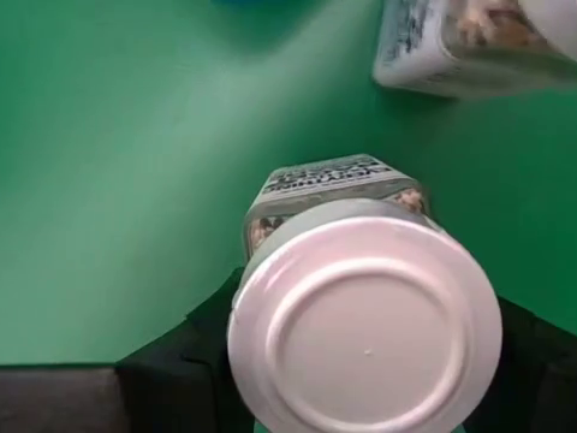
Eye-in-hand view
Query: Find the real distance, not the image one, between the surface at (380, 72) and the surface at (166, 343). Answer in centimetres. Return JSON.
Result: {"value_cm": 13.1}
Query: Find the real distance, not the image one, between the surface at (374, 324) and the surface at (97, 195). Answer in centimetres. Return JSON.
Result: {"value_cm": 15.3}
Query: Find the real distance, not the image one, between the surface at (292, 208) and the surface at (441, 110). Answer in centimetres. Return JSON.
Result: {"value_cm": 11.3}
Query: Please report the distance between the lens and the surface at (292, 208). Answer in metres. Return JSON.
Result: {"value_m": 0.088}
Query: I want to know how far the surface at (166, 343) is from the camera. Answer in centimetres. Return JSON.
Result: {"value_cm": 6.6}
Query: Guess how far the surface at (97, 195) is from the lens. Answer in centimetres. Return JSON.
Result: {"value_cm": 17.7}
